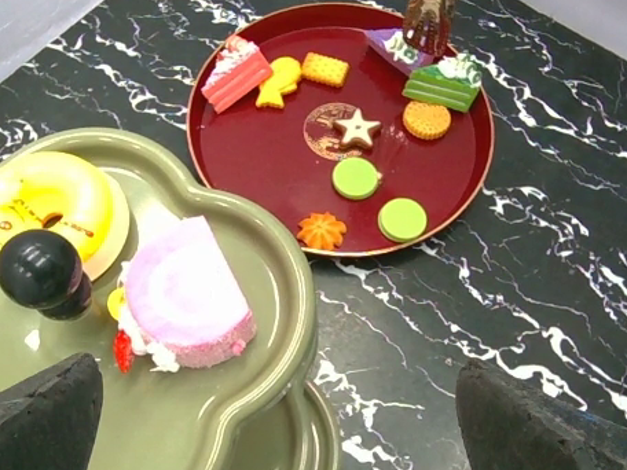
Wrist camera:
from the fingertips, is the black knob near (x=43, y=281) under 200 millimeters away
yep
